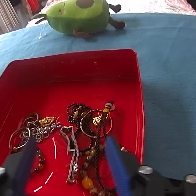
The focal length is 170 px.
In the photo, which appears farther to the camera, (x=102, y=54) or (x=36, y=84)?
(x=36, y=84)

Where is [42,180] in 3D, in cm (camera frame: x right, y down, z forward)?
(-7.7, 12.1, 20.9)

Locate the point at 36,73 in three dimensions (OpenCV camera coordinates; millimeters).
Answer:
(-126, -51, 324)

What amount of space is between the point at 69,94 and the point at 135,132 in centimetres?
14.5

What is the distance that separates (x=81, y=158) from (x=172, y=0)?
1859mm

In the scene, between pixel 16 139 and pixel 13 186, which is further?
pixel 16 139

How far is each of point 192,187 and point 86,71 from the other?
27.1 cm

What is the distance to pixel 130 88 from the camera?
29.8 cm

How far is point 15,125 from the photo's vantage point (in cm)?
28.2

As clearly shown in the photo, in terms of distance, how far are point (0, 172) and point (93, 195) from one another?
0.16 m

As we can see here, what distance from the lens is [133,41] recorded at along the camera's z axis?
39.4 centimetres

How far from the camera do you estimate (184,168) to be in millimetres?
192

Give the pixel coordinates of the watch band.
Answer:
(74, 154)

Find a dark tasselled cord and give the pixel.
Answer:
(102, 128)

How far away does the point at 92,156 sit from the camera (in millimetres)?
219

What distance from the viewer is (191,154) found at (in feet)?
0.66

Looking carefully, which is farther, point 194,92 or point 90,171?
point 194,92

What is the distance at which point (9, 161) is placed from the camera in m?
0.08

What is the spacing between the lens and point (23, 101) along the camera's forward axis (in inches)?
12.64
